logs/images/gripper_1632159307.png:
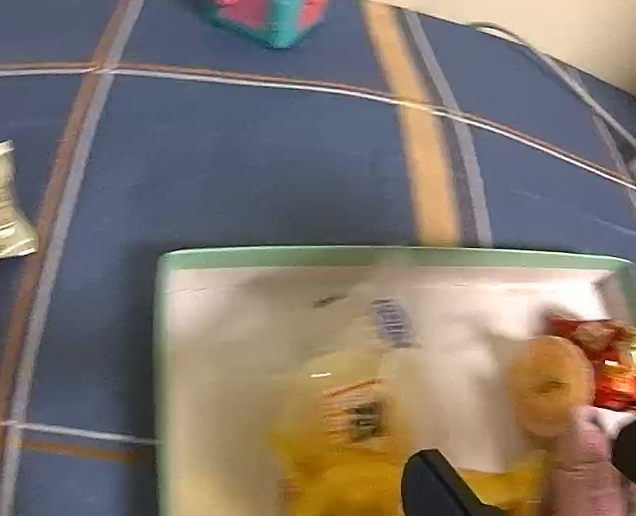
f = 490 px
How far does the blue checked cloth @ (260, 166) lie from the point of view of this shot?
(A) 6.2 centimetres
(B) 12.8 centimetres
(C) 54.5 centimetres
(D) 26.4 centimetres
D
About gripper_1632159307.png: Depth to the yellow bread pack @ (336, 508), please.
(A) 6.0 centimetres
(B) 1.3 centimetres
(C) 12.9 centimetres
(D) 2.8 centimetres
C
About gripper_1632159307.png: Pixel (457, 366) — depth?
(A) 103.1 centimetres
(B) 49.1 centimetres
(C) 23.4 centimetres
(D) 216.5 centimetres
C
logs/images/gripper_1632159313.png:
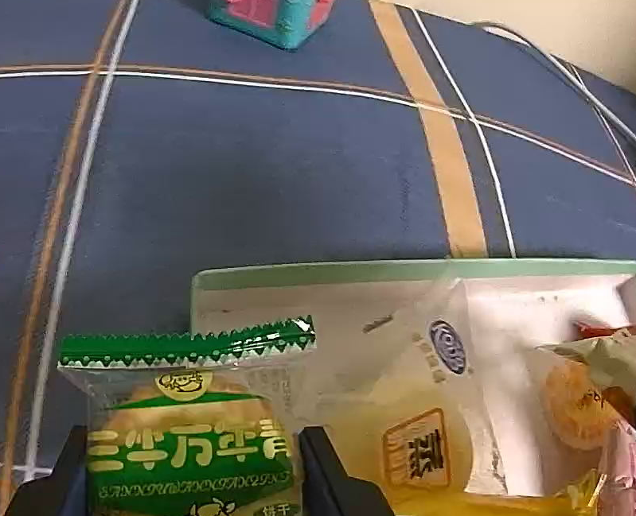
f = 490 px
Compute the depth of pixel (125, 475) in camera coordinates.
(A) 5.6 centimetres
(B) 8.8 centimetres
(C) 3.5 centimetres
B
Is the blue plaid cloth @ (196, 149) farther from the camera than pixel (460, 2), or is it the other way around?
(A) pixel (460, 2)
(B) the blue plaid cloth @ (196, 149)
A
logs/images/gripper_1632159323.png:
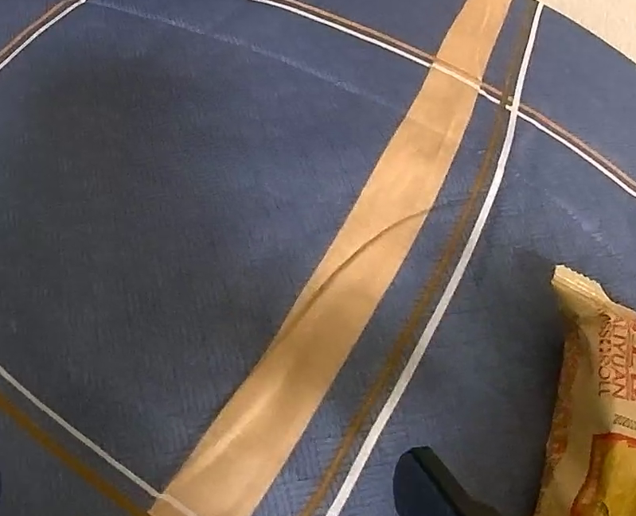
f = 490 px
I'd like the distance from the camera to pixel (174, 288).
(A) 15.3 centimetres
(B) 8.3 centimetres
A
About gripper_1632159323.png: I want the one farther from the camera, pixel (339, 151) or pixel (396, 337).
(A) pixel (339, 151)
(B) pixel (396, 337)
A
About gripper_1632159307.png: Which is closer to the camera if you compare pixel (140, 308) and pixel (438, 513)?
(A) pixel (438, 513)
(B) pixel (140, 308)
A
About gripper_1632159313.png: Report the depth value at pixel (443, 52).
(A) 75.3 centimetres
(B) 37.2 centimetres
B
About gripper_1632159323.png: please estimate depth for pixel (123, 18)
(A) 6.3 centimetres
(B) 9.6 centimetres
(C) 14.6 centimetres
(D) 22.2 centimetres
D
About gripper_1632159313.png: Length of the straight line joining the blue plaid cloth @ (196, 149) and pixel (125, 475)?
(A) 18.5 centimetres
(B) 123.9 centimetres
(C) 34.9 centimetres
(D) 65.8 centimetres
A
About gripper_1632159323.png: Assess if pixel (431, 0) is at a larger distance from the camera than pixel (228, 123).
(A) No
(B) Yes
B
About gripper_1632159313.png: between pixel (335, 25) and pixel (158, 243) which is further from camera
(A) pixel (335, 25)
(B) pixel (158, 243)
A
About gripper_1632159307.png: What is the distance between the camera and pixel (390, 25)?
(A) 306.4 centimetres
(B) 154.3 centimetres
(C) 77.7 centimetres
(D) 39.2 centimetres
D
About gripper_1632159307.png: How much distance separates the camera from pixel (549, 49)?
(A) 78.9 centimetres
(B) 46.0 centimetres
B
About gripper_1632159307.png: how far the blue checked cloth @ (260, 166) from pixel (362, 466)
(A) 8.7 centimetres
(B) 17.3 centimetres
B
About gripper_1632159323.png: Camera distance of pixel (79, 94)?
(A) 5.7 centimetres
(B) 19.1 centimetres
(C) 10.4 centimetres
B
